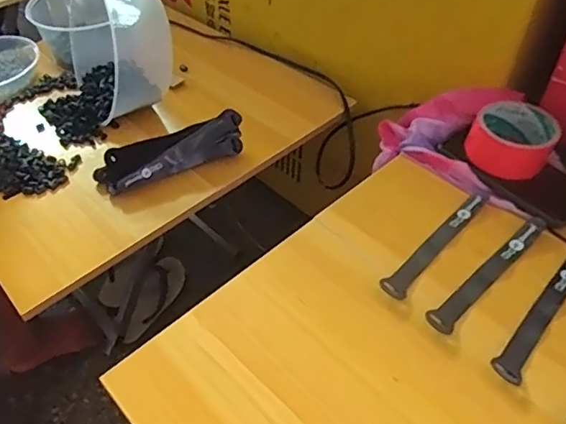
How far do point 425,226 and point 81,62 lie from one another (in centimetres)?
64.9

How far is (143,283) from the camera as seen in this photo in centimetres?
121.7

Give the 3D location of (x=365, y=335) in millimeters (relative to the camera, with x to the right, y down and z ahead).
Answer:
(74, 116, 531)

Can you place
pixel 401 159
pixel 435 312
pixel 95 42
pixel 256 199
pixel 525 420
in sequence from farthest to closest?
pixel 256 199 → pixel 95 42 → pixel 401 159 → pixel 435 312 → pixel 525 420

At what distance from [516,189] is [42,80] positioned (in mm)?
791

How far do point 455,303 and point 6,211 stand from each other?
1.945 ft

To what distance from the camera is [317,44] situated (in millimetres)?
978

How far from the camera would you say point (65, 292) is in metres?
0.616

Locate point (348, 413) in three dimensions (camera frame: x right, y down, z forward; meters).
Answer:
(0.053, 0.174, 0.485)

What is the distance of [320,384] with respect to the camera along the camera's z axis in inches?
19.65

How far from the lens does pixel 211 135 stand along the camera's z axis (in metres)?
0.761

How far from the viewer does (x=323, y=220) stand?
0.631 meters

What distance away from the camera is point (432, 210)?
0.653 m

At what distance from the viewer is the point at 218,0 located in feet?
3.520

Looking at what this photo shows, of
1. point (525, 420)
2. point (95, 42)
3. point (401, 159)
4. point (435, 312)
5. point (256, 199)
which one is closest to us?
point (525, 420)

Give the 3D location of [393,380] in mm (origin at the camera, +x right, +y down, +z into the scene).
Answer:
(93, 149, 503)

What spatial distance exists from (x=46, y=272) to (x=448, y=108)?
60.3 centimetres

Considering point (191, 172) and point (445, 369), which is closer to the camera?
point (445, 369)

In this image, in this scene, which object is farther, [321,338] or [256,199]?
[256,199]

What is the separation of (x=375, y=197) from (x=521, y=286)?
6.80 inches

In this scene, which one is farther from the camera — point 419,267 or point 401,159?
point 401,159

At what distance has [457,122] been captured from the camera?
72.9 centimetres

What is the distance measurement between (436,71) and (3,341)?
1.046m
